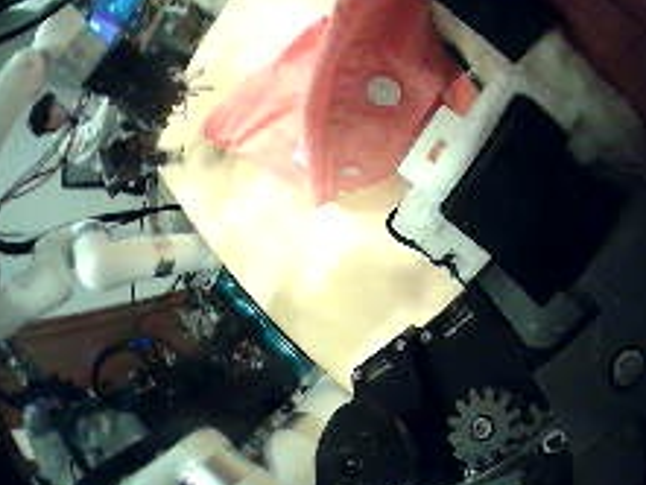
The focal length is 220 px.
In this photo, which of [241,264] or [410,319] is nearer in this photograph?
[410,319]

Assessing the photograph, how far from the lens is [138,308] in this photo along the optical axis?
131.7 cm

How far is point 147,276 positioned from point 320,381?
403 millimetres

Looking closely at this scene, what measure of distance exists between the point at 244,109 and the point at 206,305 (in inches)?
21.00

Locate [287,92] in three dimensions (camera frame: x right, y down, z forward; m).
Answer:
(-0.059, -0.242, 0.305)

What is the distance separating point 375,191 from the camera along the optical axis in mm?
298

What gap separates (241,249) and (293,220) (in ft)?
0.47

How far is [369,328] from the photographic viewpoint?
326 mm

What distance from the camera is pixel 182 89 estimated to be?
0.899 feet

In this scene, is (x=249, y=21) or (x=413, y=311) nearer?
(x=413, y=311)

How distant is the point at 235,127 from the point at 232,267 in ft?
0.92

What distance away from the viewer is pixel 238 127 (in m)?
0.35

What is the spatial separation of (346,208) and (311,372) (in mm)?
348

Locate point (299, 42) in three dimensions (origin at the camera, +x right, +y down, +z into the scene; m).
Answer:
(-0.044, -0.338, 0.282)

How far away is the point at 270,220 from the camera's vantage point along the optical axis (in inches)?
15.28

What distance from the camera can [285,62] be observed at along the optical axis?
0.30 metres

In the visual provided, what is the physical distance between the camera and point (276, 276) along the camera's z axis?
1.298ft

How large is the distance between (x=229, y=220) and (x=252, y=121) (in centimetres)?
20.6

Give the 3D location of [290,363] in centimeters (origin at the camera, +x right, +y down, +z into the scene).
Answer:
(-7.3, 27.5, 46.9)

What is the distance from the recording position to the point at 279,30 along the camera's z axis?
339 mm

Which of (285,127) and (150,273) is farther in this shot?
(150,273)
